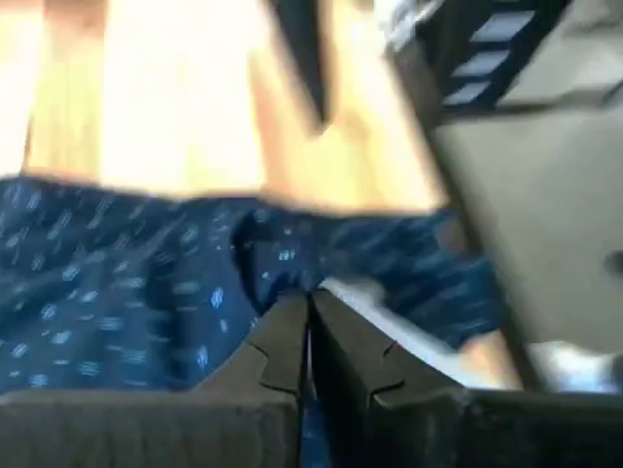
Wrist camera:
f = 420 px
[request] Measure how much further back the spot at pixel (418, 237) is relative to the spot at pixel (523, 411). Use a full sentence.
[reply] The additional distance from the camera to the spot at pixel (418, 237), beyond the spot at pixel (523, 411), is 17.3 cm.
